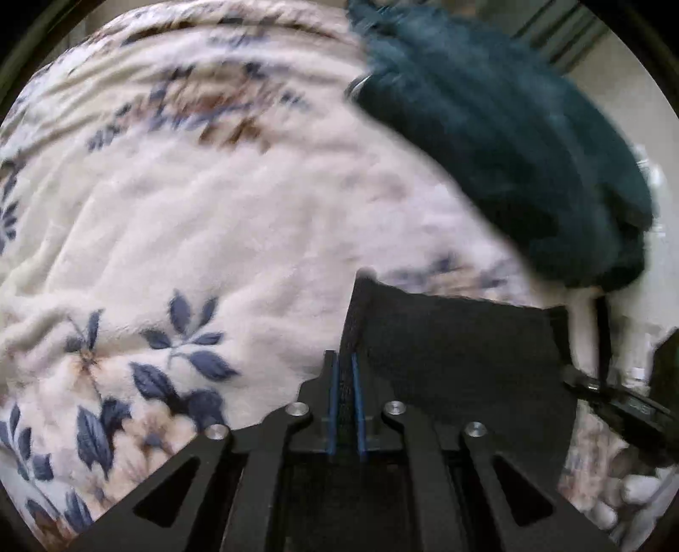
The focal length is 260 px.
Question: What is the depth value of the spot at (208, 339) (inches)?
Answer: 5.0

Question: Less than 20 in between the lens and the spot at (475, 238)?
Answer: Yes.

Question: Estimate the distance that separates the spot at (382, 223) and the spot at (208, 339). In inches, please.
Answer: 5.9

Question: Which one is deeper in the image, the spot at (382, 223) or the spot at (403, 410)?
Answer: spot at (382, 223)

